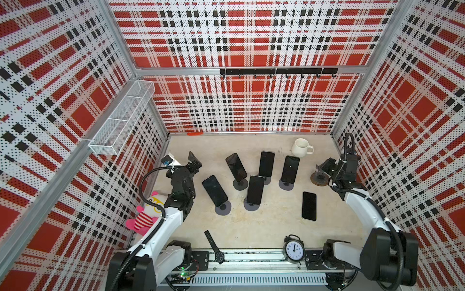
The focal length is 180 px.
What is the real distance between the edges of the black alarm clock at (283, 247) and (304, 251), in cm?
9.1
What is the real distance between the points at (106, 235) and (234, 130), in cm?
88.9
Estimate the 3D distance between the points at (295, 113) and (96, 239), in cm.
118.9
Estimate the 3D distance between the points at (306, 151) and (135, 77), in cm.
102.6
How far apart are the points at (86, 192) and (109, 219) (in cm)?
17.6
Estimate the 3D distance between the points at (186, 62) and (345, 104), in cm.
94.4
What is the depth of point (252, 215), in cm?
88.2
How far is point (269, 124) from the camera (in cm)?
125.4
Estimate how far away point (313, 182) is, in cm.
91.6
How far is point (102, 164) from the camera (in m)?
0.71
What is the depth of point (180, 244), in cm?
66.7
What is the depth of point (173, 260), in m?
0.58
